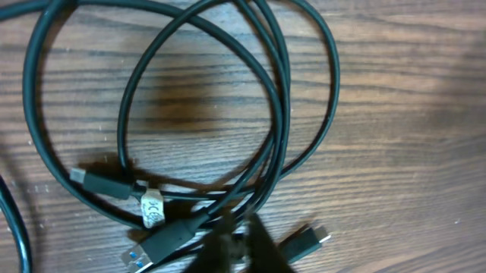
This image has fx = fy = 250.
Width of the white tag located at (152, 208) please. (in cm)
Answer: 1.1 centimetres
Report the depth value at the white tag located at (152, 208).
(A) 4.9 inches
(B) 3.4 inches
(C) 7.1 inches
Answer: A
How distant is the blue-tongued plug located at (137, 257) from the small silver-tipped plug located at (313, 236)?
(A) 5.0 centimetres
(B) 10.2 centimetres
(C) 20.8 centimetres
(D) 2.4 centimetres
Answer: B
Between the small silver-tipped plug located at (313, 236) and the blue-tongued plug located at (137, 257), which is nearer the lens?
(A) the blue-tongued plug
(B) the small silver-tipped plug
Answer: A
